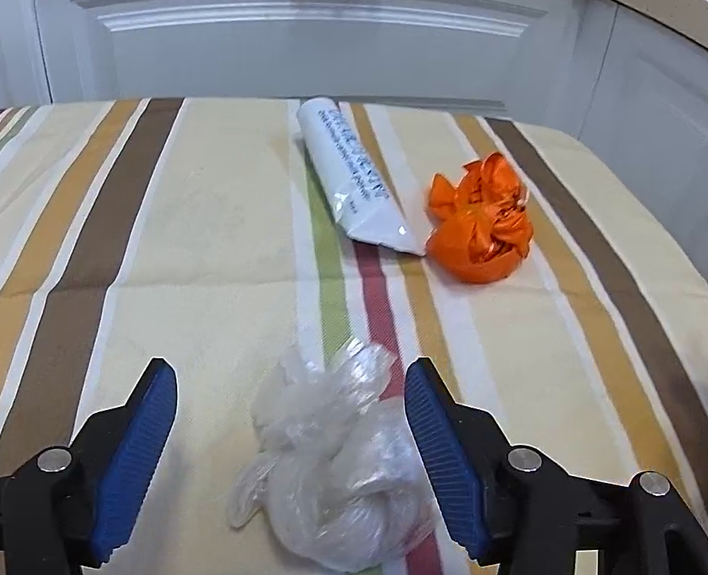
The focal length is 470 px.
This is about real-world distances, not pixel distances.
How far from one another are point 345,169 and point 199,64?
1.326 feet

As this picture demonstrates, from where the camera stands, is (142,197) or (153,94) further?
(153,94)

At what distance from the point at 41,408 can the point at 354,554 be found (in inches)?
5.17

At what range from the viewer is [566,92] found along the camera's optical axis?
69.7cm

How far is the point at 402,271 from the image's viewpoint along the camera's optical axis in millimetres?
234

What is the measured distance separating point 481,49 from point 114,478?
0.71 meters

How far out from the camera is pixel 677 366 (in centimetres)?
21.1

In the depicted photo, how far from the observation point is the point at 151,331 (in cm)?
19.2

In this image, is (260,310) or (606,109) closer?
(260,310)

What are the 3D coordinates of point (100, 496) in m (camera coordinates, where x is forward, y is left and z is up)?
(0.067, 0.043, -0.038)

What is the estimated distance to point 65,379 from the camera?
6.39 inches

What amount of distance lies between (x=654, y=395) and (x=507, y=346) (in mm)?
85

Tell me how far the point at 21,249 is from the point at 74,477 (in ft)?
0.68

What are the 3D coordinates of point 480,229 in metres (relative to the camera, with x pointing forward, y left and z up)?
(0.216, -0.060, 0.027)

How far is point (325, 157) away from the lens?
27.7cm

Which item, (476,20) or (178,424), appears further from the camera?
(476,20)

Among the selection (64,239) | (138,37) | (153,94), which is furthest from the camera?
(153,94)

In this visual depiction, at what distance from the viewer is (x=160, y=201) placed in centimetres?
26.2

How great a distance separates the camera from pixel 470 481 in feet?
0.27

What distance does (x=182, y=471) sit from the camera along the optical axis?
0.14m

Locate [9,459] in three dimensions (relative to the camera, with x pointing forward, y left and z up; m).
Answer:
(0.133, 0.126, -0.068)

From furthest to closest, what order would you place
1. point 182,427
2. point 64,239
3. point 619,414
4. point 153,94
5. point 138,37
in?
point 153,94 > point 138,37 > point 64,239 > point 619,414 > point 182,427

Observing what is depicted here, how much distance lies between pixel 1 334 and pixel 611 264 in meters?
0.34
